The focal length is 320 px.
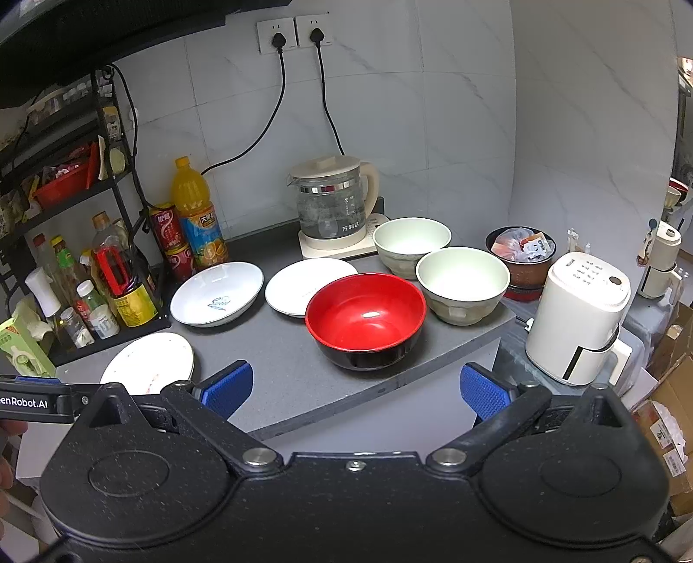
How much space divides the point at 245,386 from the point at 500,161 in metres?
1.105

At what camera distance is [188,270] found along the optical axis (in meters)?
0.664

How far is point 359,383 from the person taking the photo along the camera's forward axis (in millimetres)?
424

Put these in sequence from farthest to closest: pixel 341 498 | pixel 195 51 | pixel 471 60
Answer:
pixel 471 60 → pixel 195 51 → pixel 341 498

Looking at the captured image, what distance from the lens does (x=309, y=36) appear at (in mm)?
556

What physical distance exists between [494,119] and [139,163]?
3.334ft

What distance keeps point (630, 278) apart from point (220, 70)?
1.187m

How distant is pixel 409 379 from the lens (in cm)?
44.8

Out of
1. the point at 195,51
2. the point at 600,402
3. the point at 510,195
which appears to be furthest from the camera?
the point at 510,195

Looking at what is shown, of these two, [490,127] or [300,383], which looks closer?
[300,383]

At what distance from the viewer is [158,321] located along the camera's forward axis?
545 millimetres

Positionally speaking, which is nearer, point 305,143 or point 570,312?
point 570,312

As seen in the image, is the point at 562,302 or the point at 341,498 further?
the point at 562,302

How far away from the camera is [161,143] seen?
55.9 cm

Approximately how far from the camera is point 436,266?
533 mm

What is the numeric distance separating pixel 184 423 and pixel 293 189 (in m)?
0.741

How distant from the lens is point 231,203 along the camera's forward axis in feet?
2.307

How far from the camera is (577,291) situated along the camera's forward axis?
521 mm

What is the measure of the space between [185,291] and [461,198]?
33.27 inches

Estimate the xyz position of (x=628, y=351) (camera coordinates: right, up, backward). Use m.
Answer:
(0.604, -0.148, -0.508)

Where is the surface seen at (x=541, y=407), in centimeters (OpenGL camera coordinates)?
(5.0, -3.3, -7.1)

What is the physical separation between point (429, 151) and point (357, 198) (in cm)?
35.0

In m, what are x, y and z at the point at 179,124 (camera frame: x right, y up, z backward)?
(-0.384, 0.348, -0.556)
